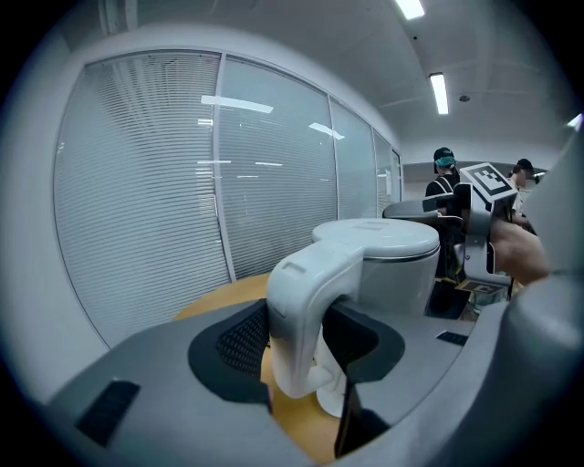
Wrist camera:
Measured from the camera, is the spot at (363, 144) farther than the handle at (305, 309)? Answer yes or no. yes
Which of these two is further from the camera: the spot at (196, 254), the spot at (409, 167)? the spot at (409, 167)
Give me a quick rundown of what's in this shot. A fisheye wrist view shows gripper jaws around the curved handle of a white, lidded pitcher-like container, over a wood-toned surface. Behind it are glass partitions with horizontal blinds, and on the right there's a device with a black and white fiducial marker next to someone's hand. A couple of people in dark caps are in the background under ceiling strip lights.
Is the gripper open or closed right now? It's partly open, with the jaws on either side of a white handle.
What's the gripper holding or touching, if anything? It has the white curved handle of a lidded pitcher-like container between its jaws.
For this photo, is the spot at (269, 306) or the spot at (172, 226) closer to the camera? the spot at (269, 306)
